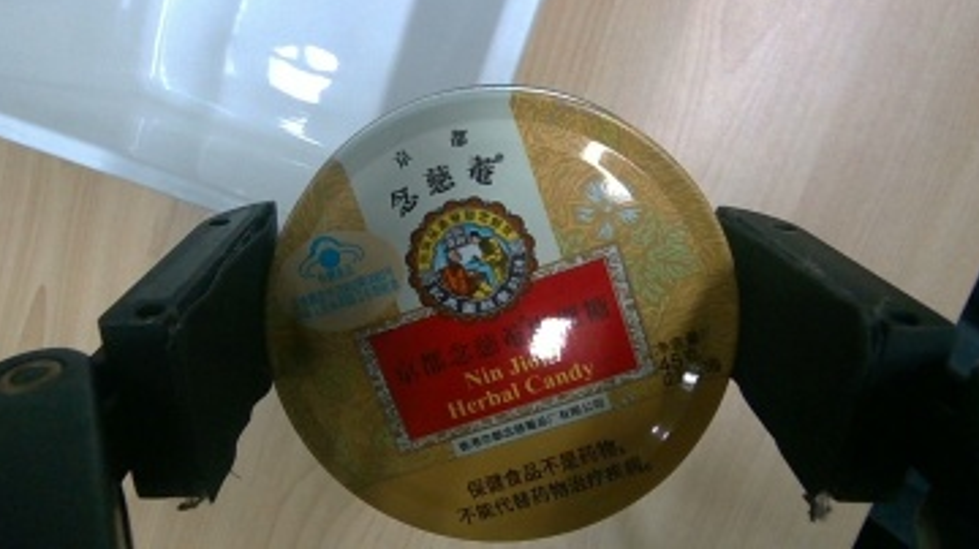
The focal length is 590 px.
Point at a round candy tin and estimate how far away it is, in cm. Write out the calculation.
Pixel: (504, 297)
Edge pixels: (270, 313), (735, 313)
Apparent size = 735 - 270 = 465 px
Actual size ≈ 6.8 cm
Distance = focal length · actual size / apparent size = 590 · 6.8 / 465 = 8.6 cm
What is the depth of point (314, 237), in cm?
8.4
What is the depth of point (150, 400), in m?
0.068
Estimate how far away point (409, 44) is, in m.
0.258
